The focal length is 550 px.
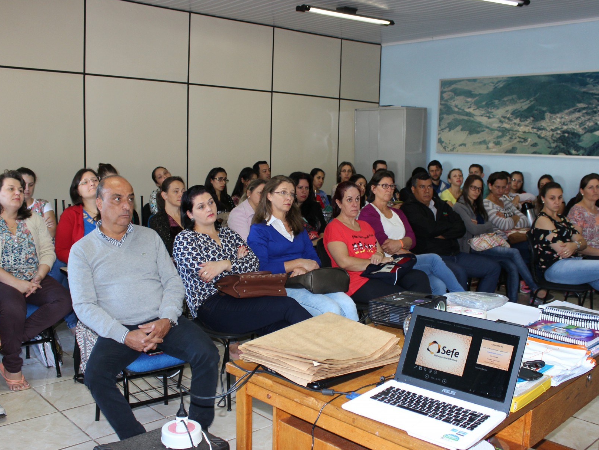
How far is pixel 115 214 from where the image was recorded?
9.19ft

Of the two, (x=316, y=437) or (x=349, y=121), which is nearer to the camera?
(x=316, y=437)

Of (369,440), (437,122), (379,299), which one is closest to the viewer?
(369,440)

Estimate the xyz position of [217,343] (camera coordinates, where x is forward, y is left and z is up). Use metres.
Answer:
(4.36, 0.65, -0.94)

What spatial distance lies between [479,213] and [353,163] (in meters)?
3.97

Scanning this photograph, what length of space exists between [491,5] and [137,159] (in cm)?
468

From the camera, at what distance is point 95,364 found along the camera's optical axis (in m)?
2.54

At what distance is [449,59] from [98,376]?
294 inches

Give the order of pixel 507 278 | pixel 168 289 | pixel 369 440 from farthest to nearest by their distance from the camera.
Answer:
pixel 507 278 > pixel 168 289 > pixel 369 440

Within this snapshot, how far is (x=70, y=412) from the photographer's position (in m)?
3.14

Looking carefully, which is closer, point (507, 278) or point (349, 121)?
point (507, 278)

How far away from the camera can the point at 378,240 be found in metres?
4.47

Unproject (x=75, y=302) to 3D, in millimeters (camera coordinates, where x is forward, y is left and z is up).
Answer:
(2680, 1094, -377)

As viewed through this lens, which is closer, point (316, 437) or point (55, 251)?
point (316, 437)

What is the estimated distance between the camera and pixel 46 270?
3.64 metres

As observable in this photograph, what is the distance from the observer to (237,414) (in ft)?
6.62

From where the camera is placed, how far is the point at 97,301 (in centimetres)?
277

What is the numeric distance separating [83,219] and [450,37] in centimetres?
646

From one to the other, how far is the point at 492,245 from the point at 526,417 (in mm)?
3515

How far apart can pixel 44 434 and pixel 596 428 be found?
302 centimetres

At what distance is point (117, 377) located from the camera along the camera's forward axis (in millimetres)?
2932

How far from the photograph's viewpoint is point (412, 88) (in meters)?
8.95

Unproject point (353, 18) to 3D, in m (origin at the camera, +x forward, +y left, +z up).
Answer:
(7.05, -0.68, 2.63)
